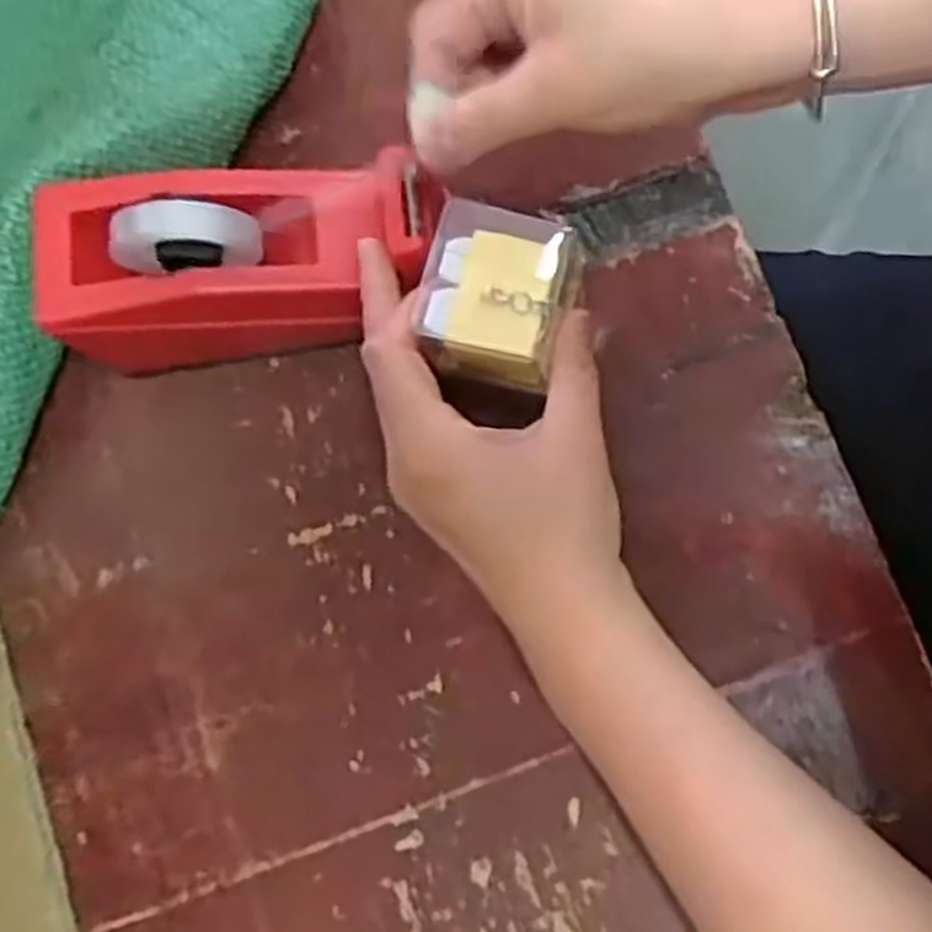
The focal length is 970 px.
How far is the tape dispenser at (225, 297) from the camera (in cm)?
38.2
